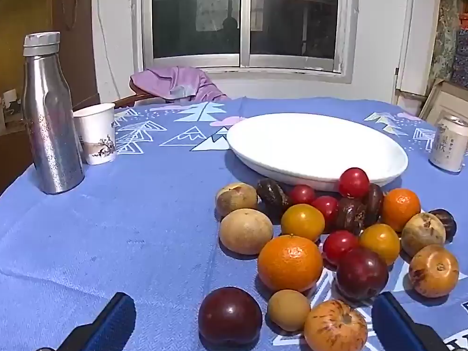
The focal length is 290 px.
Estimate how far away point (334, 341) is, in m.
0.152
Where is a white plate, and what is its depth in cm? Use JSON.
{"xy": [289, 148], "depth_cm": 42.9}
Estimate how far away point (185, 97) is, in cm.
111.8
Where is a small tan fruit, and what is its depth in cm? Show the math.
Position in the image: (240, 195)
Endpoints: (215, 203), (256, 192)
Apparent size = sqrt((256 - 215)^2 + (203 - 192)^2) = 42 px
Actual size ≈ 4.0 cm
Distance from the camera = focal length * actual size / apparent size = 290 * 4.0 / 42 = 27.6 cm
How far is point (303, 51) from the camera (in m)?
1.444
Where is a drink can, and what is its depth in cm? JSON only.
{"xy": [454, 133], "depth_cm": 37.8}
